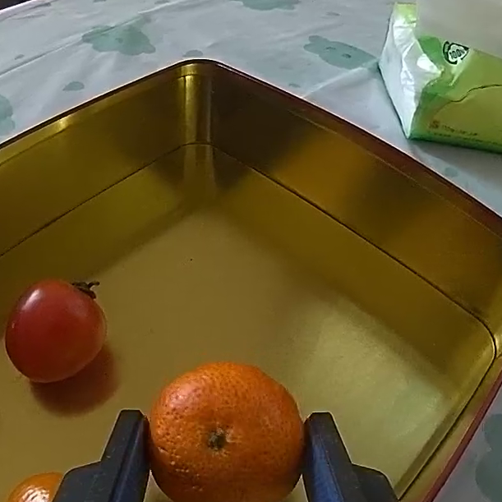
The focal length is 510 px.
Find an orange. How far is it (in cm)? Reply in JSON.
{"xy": [227, 428], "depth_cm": 10.4}
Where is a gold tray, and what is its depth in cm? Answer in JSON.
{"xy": [236, 221], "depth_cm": 21.6}
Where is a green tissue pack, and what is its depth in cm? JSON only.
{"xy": [482, 68], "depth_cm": 22.5}
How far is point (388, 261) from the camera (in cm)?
20.3
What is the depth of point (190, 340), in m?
0.180
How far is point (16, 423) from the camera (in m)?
0.157
